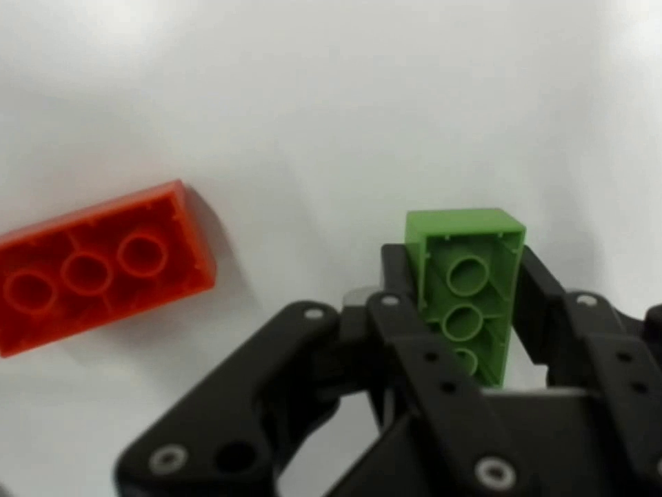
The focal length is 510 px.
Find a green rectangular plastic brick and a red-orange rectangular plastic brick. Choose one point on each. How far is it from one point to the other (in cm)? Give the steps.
Green rectangular plastic brick: pixel (472, 300), depth ≈ 15.9 cm
Red-orange rectangular plastic brick: pixel (83, 270), depth ≈ 14.9 cm
Difference across the image ≈ 11.7 cm
Depth difference = 15.9 − 14.9 = 1.0 cm
Distance = √(difference across the image² + depth difference²) = √(11.7² + 1.0²) = 11.7 cm
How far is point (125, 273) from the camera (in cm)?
15.3
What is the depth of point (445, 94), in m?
0.17
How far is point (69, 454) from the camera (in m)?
0.19
